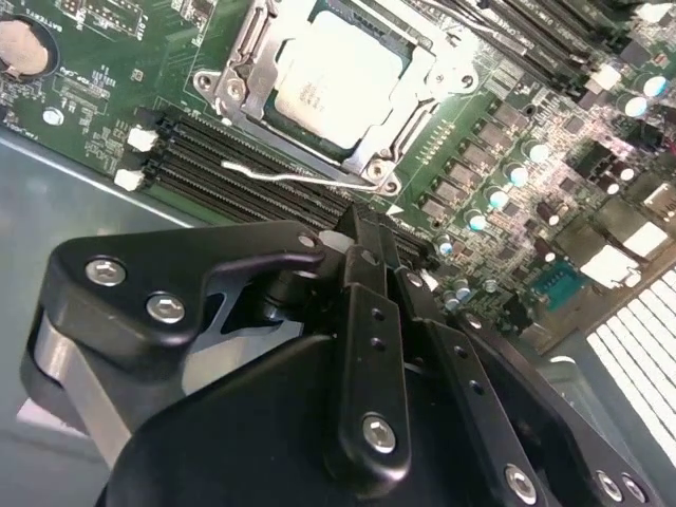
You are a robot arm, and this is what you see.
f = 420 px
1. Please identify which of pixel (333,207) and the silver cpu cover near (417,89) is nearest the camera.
The silver cpu cover near (417,89).
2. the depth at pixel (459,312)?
4.7 inches.
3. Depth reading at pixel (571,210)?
8.2 inches.
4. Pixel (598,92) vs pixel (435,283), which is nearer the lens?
Pixel (598,92).
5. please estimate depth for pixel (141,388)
2.6 inches.
